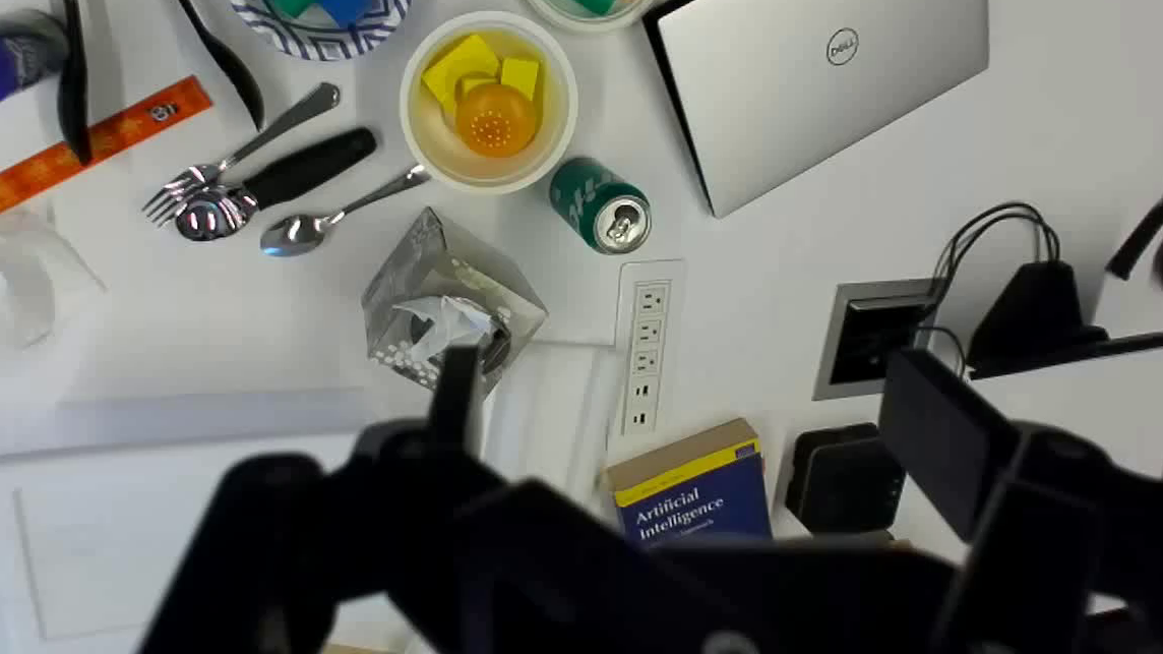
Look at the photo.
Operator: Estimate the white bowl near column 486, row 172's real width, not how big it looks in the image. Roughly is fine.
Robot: 15 cm
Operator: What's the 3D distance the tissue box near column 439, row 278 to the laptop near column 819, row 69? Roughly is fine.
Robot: 42 cm
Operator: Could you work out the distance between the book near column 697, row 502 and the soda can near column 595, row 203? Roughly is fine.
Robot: 45 cm
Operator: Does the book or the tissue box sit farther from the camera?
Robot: the book
